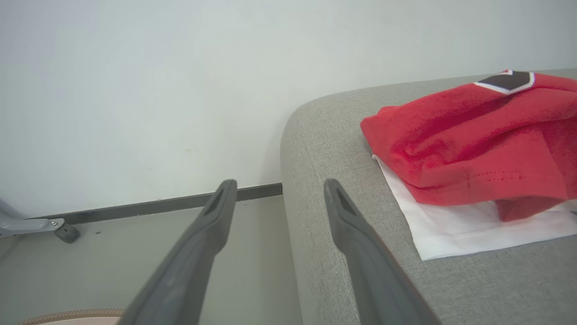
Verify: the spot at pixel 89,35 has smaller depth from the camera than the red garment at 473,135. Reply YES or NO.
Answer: NO
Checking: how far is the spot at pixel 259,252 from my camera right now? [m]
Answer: 0.578 meters
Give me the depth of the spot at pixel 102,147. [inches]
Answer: 21.6 inches
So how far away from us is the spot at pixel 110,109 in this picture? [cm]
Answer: 48.9 centimeters
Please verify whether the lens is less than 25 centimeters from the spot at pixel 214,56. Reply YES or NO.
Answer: NO
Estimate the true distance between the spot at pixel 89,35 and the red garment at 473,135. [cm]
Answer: 61.7 centimeters
